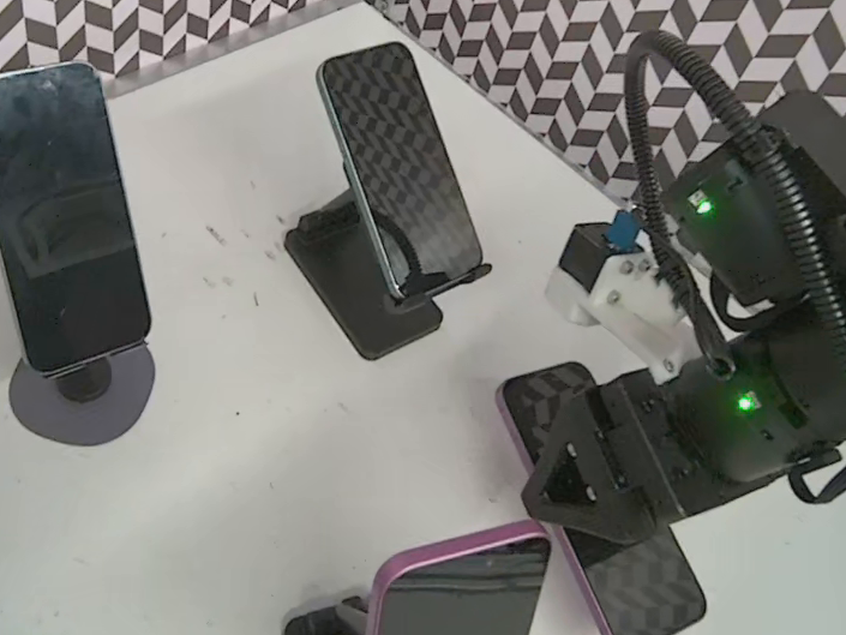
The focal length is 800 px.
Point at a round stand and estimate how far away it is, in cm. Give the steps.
Location: (77, 408)
Endpoints: (12, 408), (150, 391)
Size in the image = sqrt((150 - 12)**2 + (408 - 391)**2) = 139 px
Physical size ~ 8.1 cm
Distance = focal length * physical size / size in the image = 800 * 8.1 / 139 = 46.6 cm
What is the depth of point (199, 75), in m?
0.703
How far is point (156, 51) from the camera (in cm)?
72.5
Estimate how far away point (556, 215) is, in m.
0.664
